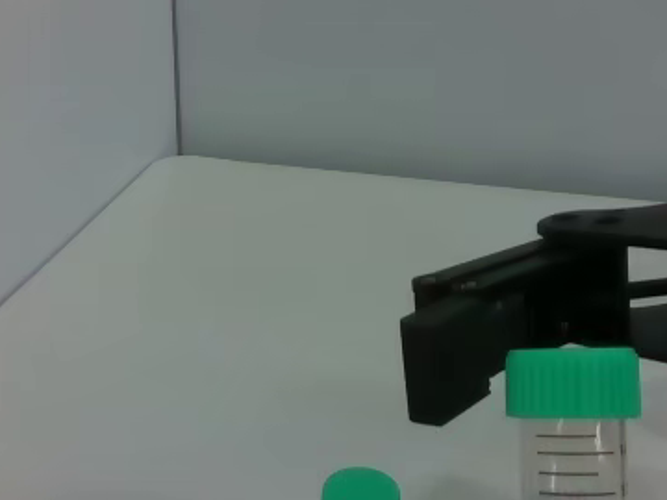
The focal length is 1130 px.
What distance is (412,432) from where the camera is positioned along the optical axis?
51.7 cm

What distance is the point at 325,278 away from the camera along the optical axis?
2.151 feet

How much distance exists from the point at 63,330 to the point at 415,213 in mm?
264

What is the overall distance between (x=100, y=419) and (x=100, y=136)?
0.825 ft

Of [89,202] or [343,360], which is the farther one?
[89,202]

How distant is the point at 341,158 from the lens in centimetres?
83.0

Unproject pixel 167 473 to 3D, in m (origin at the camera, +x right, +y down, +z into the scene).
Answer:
(-0.071, 0.096, 0.479)

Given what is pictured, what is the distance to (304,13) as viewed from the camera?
79.3 centimetres

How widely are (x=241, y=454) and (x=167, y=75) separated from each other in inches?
15.37

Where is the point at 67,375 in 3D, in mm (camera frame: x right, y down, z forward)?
(-130, 61, 546)

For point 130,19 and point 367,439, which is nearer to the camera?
point 367,439

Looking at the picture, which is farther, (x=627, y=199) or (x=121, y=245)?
(x=627, y=199)

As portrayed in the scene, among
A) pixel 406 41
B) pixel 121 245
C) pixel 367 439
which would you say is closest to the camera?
pixel 367 439

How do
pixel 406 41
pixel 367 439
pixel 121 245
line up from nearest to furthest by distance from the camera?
pixel 367 439, pixel 121 245, pixel 406 41

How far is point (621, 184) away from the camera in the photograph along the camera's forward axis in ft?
2.621

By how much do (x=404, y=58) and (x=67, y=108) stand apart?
24.7cm

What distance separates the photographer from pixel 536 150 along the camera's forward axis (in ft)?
2.626

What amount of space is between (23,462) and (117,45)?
32.5 centimetres

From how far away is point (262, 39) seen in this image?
0.806m

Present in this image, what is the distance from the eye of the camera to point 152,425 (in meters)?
0.512

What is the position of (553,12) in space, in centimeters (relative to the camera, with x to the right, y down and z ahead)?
(14.5, -15.7, 76.0)

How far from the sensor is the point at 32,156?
2.048ft

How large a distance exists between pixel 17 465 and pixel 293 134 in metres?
0.408
